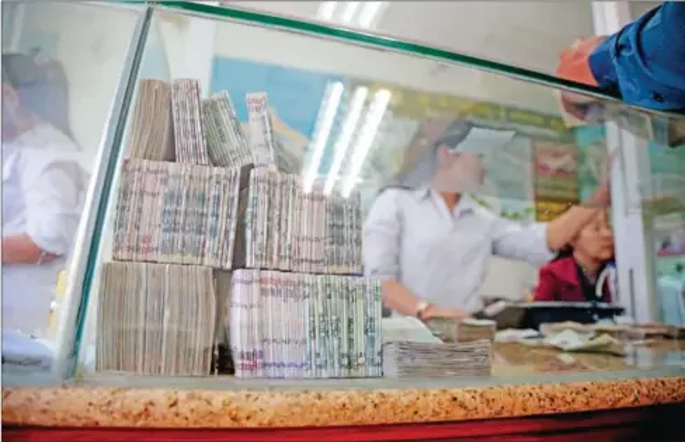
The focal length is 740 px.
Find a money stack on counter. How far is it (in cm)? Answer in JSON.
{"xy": [221, 237], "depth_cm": 54.9}
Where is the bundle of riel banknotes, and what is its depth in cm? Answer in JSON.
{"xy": [305, 324], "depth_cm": 54.4}
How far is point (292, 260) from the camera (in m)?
0.555
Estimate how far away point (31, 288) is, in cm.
51.4
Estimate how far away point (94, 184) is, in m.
0.528
